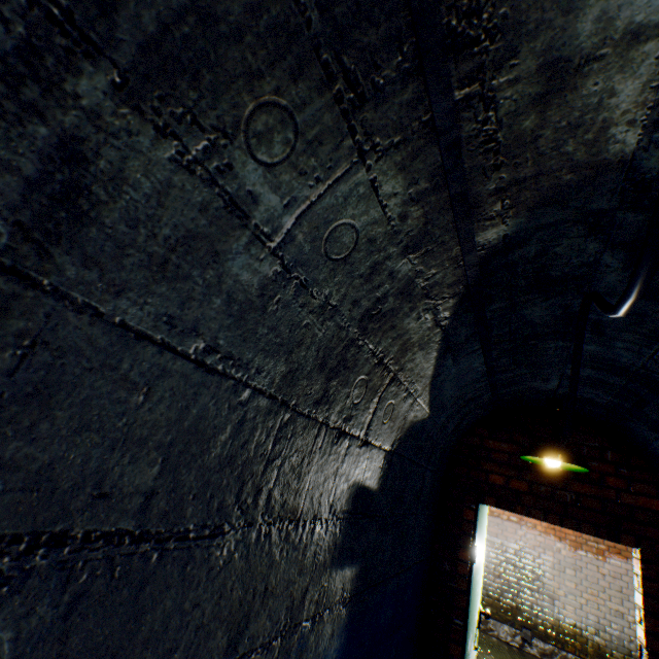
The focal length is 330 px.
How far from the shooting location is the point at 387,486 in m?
1.84

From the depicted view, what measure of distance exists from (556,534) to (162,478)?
7956mm

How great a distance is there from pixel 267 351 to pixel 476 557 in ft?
10.00

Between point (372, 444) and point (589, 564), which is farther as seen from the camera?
point (589, 564)

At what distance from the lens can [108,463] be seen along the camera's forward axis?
58 cm

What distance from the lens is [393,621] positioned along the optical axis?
6.82 feet

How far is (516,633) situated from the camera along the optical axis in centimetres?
577

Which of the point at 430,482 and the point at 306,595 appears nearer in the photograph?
the point at 306,595

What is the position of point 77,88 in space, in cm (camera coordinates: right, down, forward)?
(-35, -33, 46)

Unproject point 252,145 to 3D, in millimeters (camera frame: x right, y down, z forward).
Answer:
(-153, -366, 657)

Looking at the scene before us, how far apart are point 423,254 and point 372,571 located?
1629 millimetres

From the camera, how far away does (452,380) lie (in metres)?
2.12

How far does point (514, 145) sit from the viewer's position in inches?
34.6

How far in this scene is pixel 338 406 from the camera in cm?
125

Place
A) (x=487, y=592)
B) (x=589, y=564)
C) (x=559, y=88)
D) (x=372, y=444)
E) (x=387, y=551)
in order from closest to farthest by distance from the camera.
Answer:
(x=559, y=88)
(x=372, y=444)
(x=387, y=551)
(x=589, y=564)
(x=487, y=592)

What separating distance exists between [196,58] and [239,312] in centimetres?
47

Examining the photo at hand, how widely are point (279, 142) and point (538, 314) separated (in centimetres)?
152

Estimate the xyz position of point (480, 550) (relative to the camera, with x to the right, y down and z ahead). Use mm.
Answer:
(1496, 2190, 3268)

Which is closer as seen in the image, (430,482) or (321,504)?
(321,504)

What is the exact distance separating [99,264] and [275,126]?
419 mm

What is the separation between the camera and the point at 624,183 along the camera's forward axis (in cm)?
95

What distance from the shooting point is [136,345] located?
60 cm

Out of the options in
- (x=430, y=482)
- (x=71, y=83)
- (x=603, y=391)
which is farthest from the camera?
(x=430, y=482)
